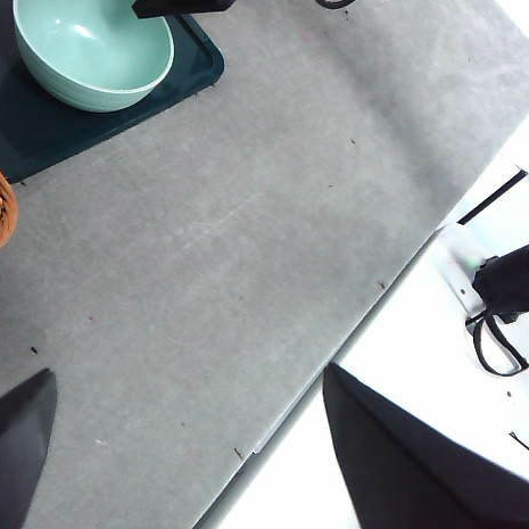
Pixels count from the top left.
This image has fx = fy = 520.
In order to align with the bowl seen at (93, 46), should the arm translate left or right? Answer in JSON.
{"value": "left"}
Would the hand remain short of the bowl following a 20 centimetres forward move along its axis? Answer in JSON.
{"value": true}
Would the jaws have to travel up or down in the wrist-cam image to be aimed directly at the bowl? Answer in JSON.
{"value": "up"}
